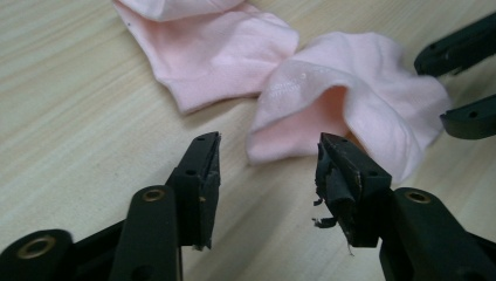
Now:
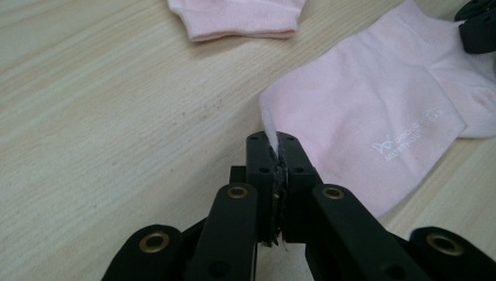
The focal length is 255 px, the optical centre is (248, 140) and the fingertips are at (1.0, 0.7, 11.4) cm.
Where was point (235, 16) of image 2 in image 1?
[225, 81]
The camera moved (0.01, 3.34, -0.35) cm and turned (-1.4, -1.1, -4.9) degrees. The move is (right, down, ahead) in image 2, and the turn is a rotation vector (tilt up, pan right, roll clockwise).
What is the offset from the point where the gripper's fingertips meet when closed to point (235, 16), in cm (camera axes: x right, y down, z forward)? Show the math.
In image 1: (225, 81)
Lens distortion: small
Without the rotation = (225, 81) rotated by (1.4, 1.1, 4.9) degrees = (235, 73)
Disparity in y = 73 - 16 = 57 px
Pixels from centre = 73 - 140 = -67 px
Depth = (focal length × move down - pixels from centre × move ahead) / disparity = (255 × 3.34 - (-67) × (-0.35)) / 57 = (851.7 - 23.45) / 57 = 828.25 / 57 = 14.5 cm
Right of the camera = (x - centre x) × depth / focal length = (235 - 248) × 14.5 / 255 = -0.7 cm
Down from the camera = (y - centre y) × depth / focal length = (16 - 140) × 14.5 / 255 = -7.1 cm
From the fingertips = (right, down, depth) - fingertips = (-0.7, -7.1, 14.5) - (1.0, 0.7, 11.4) = (-1.7, -7.8, 3.1) cm
Would the fingertips close on that exact spot? no
